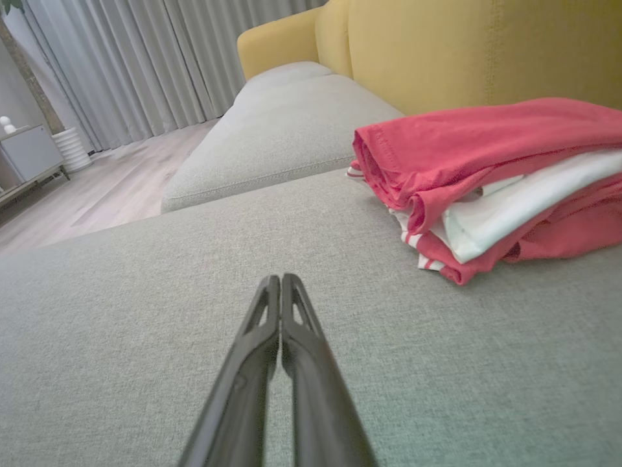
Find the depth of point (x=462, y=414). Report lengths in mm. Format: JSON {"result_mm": 143}
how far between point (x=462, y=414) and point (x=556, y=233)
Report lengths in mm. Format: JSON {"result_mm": 131}
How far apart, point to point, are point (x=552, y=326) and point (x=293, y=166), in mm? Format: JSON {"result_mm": 482}
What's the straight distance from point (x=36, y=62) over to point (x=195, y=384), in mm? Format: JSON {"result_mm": 4223}
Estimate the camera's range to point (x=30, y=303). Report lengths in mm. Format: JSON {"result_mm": 277}
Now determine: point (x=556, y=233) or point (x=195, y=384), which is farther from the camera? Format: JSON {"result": "point (x=556, y=233)"}
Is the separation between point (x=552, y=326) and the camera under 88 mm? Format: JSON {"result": false}
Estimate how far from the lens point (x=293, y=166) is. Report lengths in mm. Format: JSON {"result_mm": 595}
